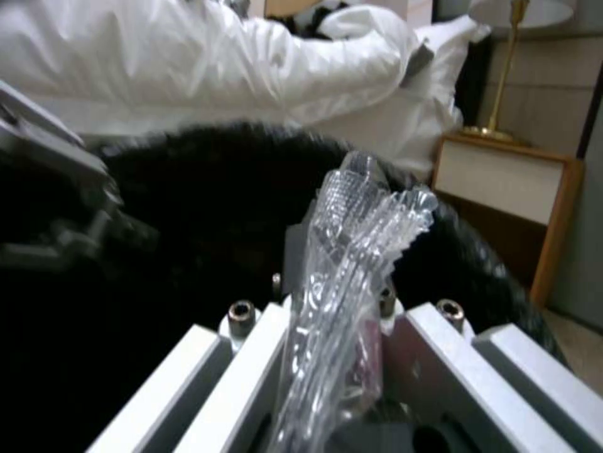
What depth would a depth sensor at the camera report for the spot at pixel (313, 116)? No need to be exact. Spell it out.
Seventy-two centimetres

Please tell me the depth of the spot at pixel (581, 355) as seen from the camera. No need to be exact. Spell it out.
Ninety-two centimetres

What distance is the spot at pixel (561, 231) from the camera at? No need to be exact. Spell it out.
One hundred one centimetres

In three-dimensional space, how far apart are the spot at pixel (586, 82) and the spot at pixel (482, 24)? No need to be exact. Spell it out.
Thirty-eight centimetres

